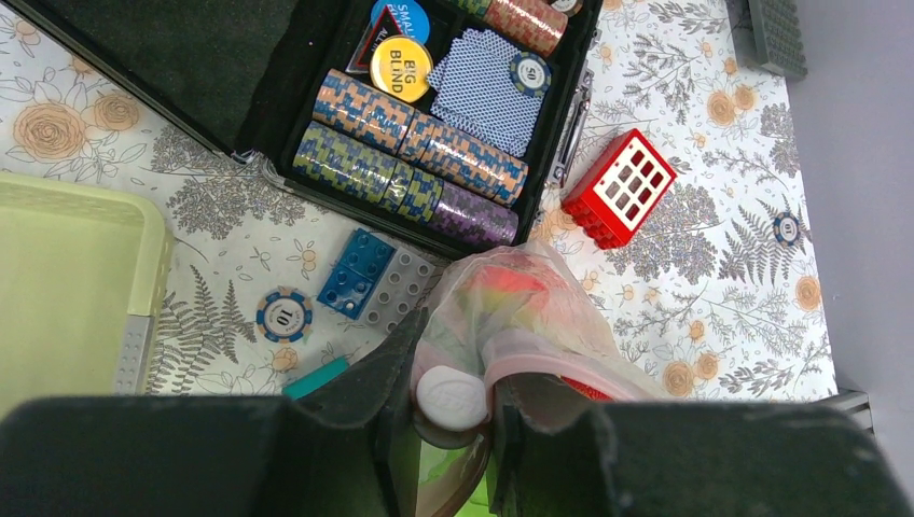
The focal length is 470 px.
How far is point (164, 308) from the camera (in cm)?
32.5
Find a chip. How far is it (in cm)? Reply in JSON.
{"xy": [284, 307], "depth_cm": 34.8}
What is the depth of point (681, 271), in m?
0.477
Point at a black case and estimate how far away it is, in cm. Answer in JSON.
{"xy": [223, 61], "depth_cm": 28.3}
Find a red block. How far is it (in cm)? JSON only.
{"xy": [610, 201], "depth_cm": 41.5}
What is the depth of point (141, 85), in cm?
22.8
